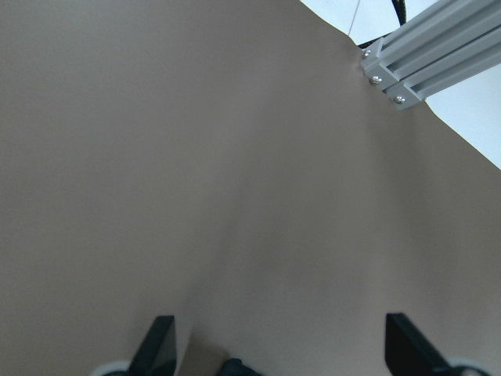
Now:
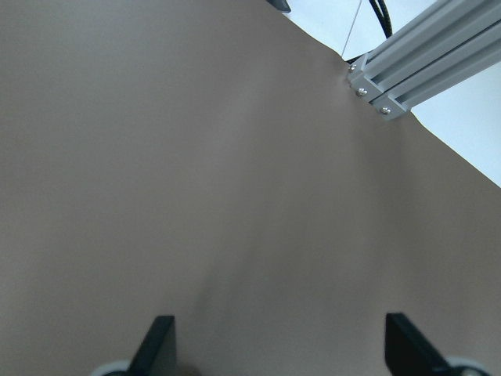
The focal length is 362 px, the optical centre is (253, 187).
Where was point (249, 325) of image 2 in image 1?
[266, 331]
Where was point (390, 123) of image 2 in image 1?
[404, 112]
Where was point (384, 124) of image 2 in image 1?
[398, 113]
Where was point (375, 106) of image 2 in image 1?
[389, 94]
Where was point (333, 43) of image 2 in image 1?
[339, 23]
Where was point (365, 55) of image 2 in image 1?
[380, 40]
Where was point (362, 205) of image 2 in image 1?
[375, 200]
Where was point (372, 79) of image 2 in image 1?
[387, 67]
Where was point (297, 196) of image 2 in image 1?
[311, 193]
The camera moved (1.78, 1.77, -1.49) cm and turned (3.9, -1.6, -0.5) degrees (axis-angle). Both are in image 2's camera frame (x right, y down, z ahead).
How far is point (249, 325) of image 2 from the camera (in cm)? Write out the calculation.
Match in image 1: (266, 331)
Lens distortion: small
With the camera's turn undone = (266, 331) rotated by (-3.9, 1.6, 0.5) degrees = (275, 361)
Parallax in y = 361 - 325 = 36 px
Pixels from centre = 361 - 187 = 174 px
Depth = (focal length · move down - pixels from centre · move ahead) / parallax = (362 · 1.77 - 174 · (-1.49)) / 36 = (640.74 - (-259.26)) / 36 = 900 / 36 = 25.0 cm
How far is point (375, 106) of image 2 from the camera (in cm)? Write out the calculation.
Match in image 1: (389, 94)
Lens distortion: small
With the camera's turn undone = (389, 94) rotated by (-3.9, 1.6, 0.5) degrees = (399, 120)
Parallax in x = 399 - 375 = 24 px
Pixels from centre = 399 - 253 = 146 px
Depth = (focal length · move right - pixels from centre · move ahead) / parallax = (362 · 1.78 - 146 · (-1.49)) / 24 = (644.36 - (-217.54)) / 24 = 861.9 / 24 = 35.9 cm
